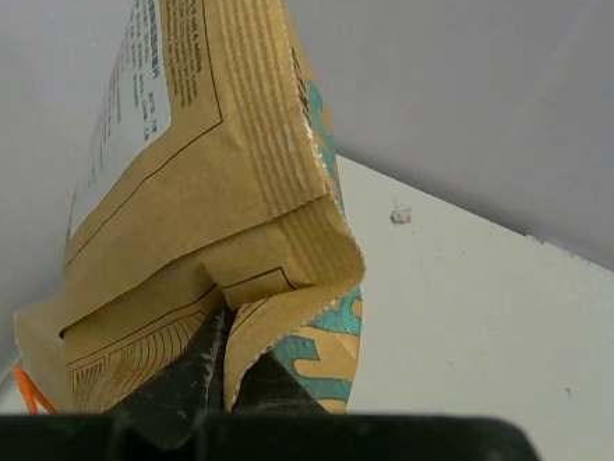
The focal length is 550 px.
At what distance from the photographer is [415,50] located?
0.579 metres

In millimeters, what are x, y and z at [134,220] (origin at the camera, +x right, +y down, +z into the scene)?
(-49, -3, 153)

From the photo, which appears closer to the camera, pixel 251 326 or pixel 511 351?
pixel 251 326

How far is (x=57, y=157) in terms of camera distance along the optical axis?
0.512 metres

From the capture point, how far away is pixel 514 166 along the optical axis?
0.640 meters

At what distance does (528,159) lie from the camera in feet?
2.042

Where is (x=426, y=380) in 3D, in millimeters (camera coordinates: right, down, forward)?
(125, 159, 584)

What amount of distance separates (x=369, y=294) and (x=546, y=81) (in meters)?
0.277

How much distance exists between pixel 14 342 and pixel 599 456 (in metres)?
0.623

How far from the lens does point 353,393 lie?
567 mm

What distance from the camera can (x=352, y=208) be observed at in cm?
69.7

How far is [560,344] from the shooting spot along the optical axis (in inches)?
24.54

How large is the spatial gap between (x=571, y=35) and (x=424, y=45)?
0.427 feet

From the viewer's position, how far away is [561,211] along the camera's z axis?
0.659 m

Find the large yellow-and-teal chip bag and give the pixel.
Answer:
(197,161)

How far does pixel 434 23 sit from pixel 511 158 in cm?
17.9

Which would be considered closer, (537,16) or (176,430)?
(176,430)

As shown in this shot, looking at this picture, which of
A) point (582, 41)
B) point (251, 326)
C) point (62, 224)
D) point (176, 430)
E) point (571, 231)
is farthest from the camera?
point (571, 231)
